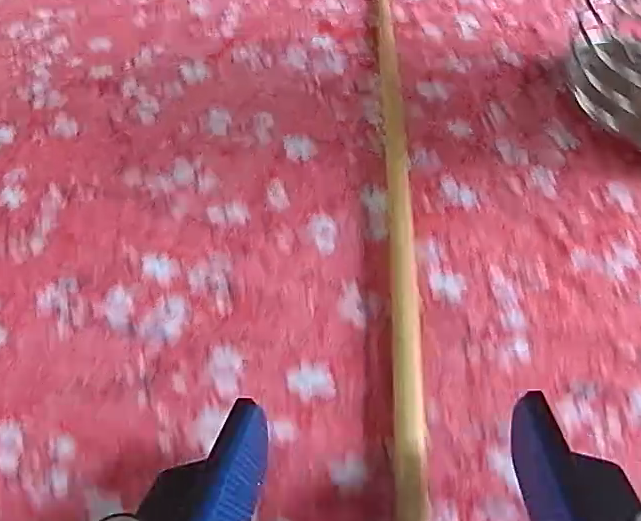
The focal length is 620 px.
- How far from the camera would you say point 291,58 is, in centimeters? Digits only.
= 24.2
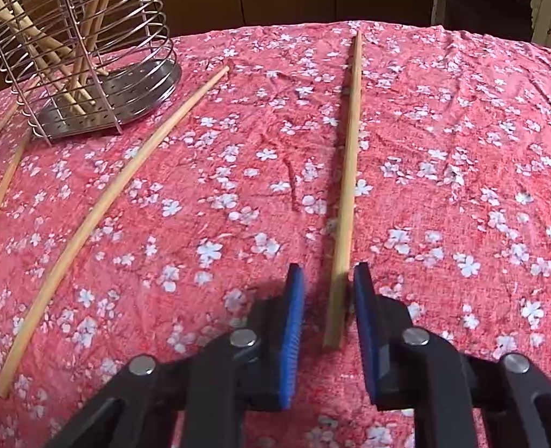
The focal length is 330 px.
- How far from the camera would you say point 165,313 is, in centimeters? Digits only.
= 13.2
